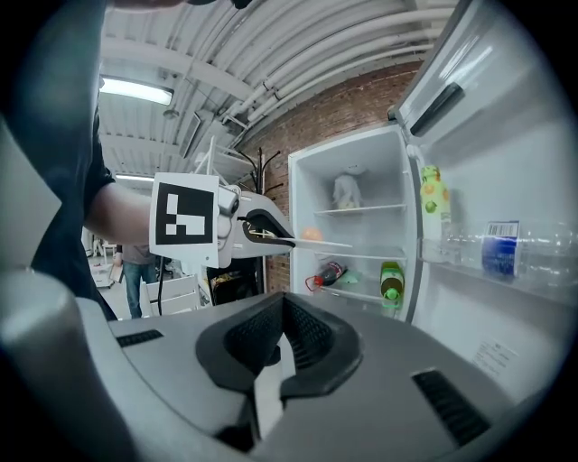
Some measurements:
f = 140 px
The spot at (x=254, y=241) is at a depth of 182 mm.
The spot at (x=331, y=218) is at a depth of 840 mm.
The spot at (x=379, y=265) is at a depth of 688 mm.
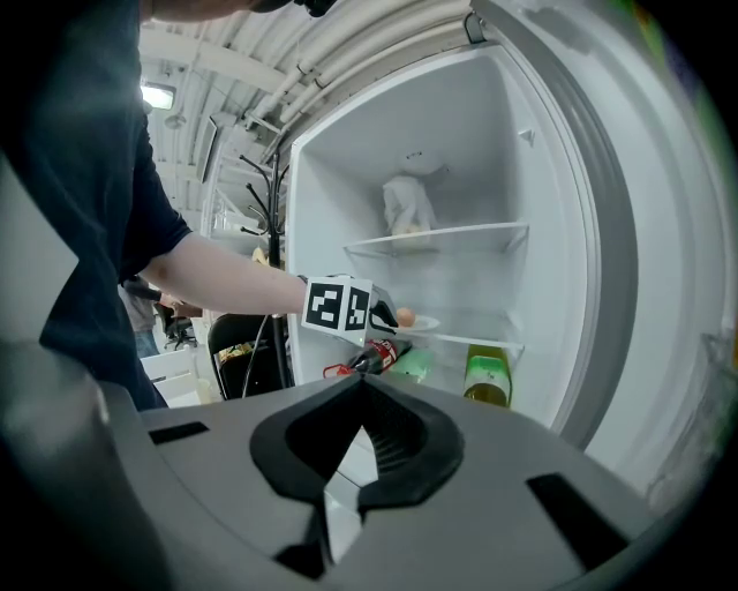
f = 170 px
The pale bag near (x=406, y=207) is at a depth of 438 mm.
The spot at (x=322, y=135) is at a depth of 291 mm.
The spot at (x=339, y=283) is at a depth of 197 mm.
